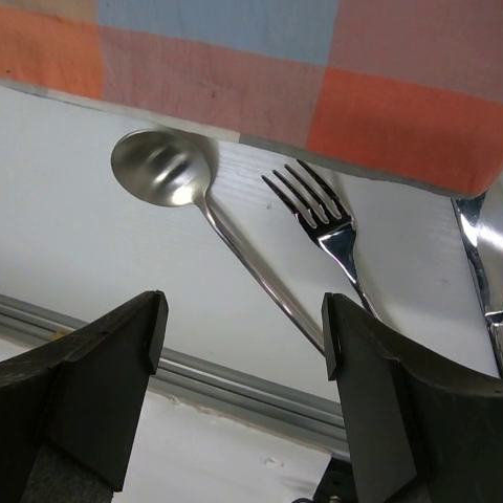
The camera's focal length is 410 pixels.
[INFO] end effector tip to the cloth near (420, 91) distance: 10.2 centimeters
[INFO] the spoon near (161, 168) forward distance from tips along the tool axis: 8.1 centimeters
[INFO] lateral correction for the fork: Right
[INFO] end effector lateral offset to the spoon near (161, 168): 4.3 centimeters to the left
[INFO] TCP to the fork along tool axis: 6.6 centimeters
